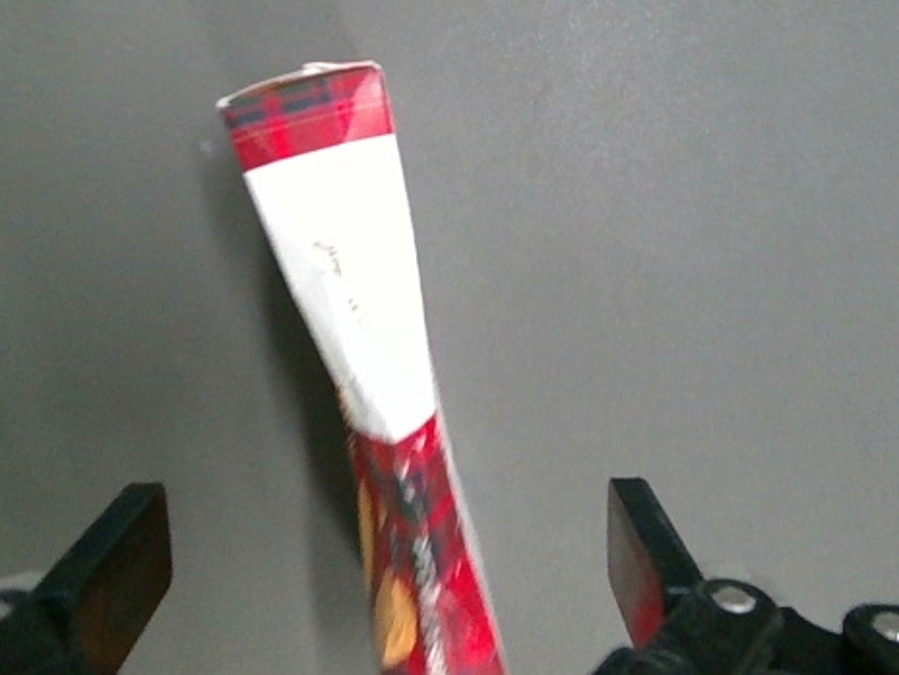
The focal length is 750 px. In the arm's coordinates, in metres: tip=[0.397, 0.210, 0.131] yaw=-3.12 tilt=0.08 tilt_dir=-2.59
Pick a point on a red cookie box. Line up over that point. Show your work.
Red cookie box: at (374, 412)
Going straight down, the gripper lands at: (381, 440)
Gap right in the picture ≈ -0.002 m
Gap up in the picture ≈ 0.008 m
Picture right, in the arm's axes = (cos(yaw), sin(yaw)) = (cos(-3.12), sin(-3.12)) = (-1.000, -0.022)
Picture up, in the arm's axes = (-sin(yaw), cos(yaw)) = (0.022, -1.000)
Move = gap right * picture right + gap up * picture up = -0.002 * (-1.000, -0.022) + 0.008 * (0.022, -1.000) = (0.002, -0.008) m
Target = tip + move = (0.397, 0.210) + (0.002, -0.008) = (0.399, 0.202) m
Distance to move = sqrt(0.002^2 + (-0.008)^2) = 0.008 m
Lined up before moving (within 0.02 m)? 0.008 < 0.02, so yes
